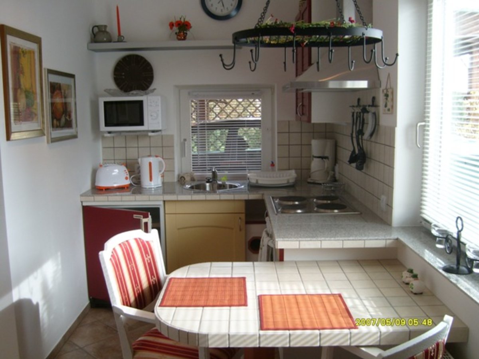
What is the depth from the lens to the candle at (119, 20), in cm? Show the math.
Edges: (117, 5), (119, 36)
True span across the view ≈ 25.3 cm
Span in pixels = √((119 - 117)² + (36 - 5)²) = 31 px
Focal length ≈ 480 px
Distance = focal length · true span / span in pixels = 480 · 25.3 / 31 = 391.7 cm
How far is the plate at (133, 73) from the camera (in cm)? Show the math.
Edges: (112, 73), (153, 73)
True span across the view ≈ 34.2 cm
Span in pixels = 153 - 112 = 41 px
Distance = focal length · true span / span in pixels = 480 · 34.2 / 41 = 400.4 cm
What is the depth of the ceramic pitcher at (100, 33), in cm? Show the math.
Edges: (91, 38), (112, 38)
True span across the view ≈ 16.6 cm
Span in pixels = 112 - 91 = 21 px
Distance = focal length · true span / span in pixels = 480 · 16.6 / 21 = 379.4 cm
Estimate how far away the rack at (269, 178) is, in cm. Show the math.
Edges: (247, 178), (296, 177)
True span across the view ≈ 40.5 cm
Span in pixels = √((296 - 247)² + (178 - 177)²) = 49 px
Distance = focal length · true span / span in pixels = 480 · 40.5 / 49 = 396.7 cm
